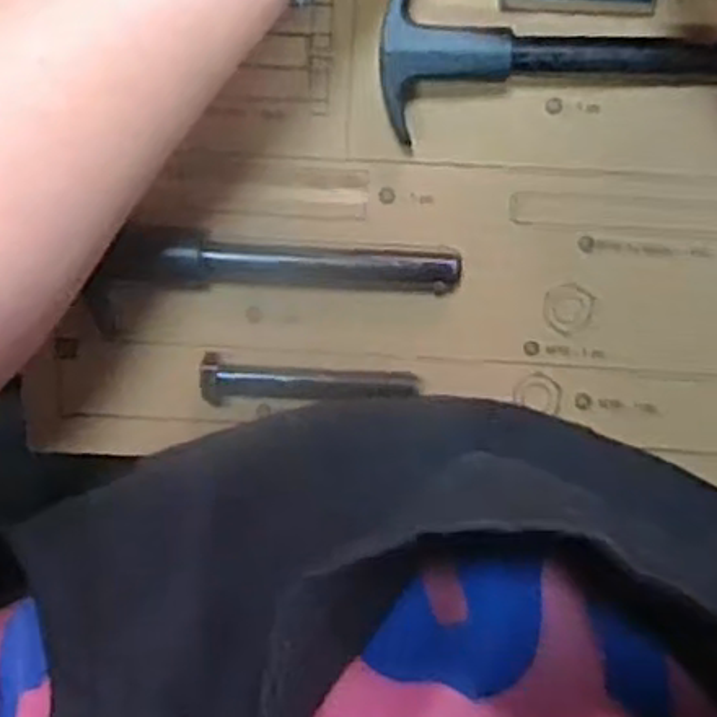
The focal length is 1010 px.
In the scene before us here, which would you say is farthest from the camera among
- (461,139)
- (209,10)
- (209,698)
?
(461,139)

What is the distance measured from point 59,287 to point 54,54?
6.4 centimetres

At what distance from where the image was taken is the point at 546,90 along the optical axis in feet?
1.136

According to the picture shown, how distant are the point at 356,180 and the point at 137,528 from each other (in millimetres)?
152

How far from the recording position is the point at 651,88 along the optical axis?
0.346 metres

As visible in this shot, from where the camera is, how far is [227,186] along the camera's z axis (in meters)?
0.350

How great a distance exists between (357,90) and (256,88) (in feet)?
0.113

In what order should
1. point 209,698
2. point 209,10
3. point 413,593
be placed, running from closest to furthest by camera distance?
point 209,698 < point 413,593 < point 209,10

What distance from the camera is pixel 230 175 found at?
349 mm

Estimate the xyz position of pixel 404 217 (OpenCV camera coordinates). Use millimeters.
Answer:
(16, -49, 356)

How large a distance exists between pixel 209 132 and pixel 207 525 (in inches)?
5.99

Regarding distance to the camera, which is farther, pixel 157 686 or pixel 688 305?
pixel 688 305

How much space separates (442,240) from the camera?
358 millimetres

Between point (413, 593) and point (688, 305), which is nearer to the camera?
point (413, 593)

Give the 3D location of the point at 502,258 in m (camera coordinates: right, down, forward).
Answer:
(0.050, -0.035, 0.360)

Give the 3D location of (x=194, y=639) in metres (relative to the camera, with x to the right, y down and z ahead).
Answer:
(-0.036, 0.061, 0.218)

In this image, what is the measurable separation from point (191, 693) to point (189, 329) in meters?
0.175

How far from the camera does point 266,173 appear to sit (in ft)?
1.146

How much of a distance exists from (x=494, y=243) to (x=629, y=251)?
46 mm

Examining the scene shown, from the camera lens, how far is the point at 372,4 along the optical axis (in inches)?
13.48

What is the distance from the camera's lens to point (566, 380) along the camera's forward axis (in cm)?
36.5

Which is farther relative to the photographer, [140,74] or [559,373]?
[559,373]

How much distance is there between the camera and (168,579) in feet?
0.777
